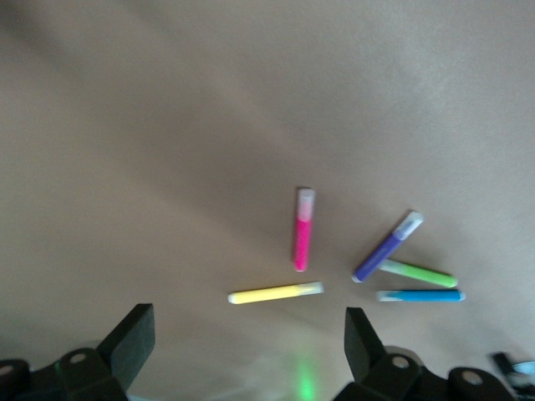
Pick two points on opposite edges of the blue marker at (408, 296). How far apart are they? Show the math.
Actual size ~ 13.1 cm
Endpoints: (377, 296), (465, 296)
Size in the image = 465 - 377 = 88 px
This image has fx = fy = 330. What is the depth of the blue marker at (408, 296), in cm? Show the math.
Distance from the camera = focal length * actual size / size in the image = 330 * 13.1 / 88 = 49.1 cm
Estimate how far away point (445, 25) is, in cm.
22.9
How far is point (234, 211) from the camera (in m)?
0.350
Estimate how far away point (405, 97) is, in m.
0.266
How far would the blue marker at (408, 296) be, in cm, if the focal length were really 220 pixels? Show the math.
Distance from the camera = focal length * actual size / size in the image = 220 * 13.1 / 88 = 32.8 cm
